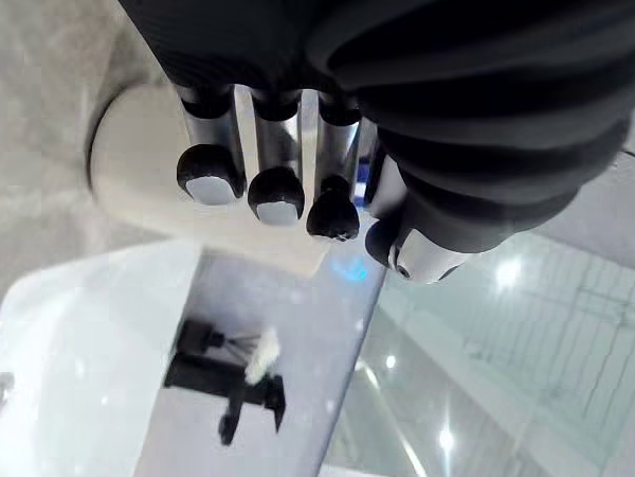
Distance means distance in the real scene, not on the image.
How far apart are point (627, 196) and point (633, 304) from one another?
0.235 meters

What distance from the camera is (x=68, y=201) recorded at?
0.448 feet

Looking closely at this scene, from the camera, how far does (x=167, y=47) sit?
0.071m

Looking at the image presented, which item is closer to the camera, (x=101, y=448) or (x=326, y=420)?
(x=101, y=448)

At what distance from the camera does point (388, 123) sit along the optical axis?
0.065 m

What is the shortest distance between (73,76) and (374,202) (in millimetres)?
112

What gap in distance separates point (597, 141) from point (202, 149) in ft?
0.307

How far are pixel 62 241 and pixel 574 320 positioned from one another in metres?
0.861

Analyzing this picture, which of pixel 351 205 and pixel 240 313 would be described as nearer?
pixel 351 205

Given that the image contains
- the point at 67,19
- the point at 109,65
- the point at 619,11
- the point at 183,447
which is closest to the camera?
the point at 619,11

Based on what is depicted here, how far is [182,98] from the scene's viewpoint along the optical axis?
9.0 cm

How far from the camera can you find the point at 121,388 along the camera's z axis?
40.5 centimetres

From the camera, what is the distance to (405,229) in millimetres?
95

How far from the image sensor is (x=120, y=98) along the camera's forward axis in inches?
5.69

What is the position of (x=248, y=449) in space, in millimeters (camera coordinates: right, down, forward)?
(-124, 379, 567)

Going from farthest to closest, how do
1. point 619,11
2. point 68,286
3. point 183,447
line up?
1. point 183,447
2. point 68,286
3. point 619,11

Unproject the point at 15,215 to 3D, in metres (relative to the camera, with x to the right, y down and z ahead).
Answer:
(-0.105, -0.008, 0.112)

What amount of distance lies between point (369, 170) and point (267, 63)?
0.049 m

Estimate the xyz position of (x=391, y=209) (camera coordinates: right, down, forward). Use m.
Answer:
(0.024, -0.009, 0.105)

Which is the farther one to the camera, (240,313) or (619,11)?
(240,313)

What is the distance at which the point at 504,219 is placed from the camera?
0.223 feet

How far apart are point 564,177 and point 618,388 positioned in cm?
94.8

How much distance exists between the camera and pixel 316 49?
0.202 feet
